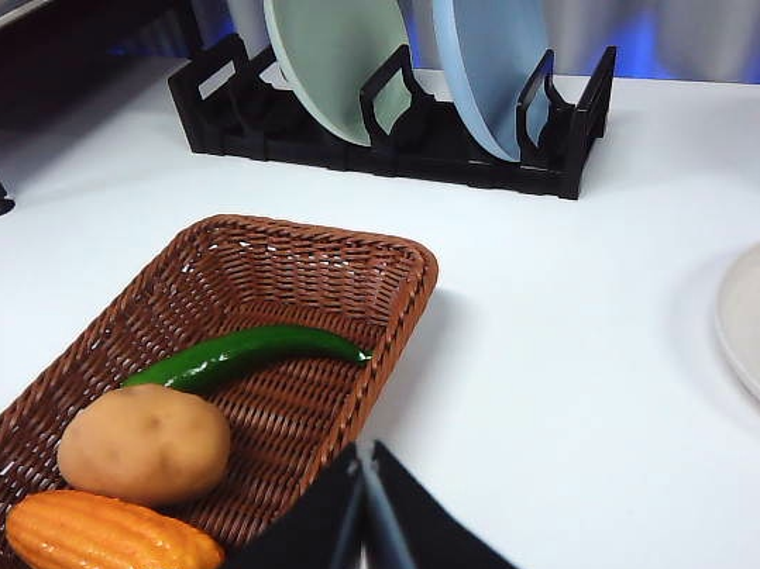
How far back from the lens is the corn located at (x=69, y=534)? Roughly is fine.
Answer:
Roughly 12 inches
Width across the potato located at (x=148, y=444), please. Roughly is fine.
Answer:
Roughly 3 inches
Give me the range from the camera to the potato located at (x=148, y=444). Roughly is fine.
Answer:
Roughly 13 inches
